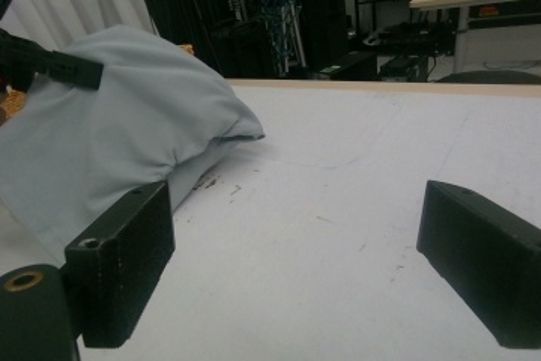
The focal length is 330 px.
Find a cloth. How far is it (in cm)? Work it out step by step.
Location: (92, 143)
Edges: (17, 219), (199, 62)
Apparent size = √((199 - 17)² + (219 - 62)²) = 240 px
Physical size ≈ 21.5 cm
Depth = focal length · physical size / apparent size = 330 · 21.5 / 240 = 29.6 cm
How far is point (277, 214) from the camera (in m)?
0.270
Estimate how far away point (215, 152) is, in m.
0.335
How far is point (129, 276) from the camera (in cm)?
7.2
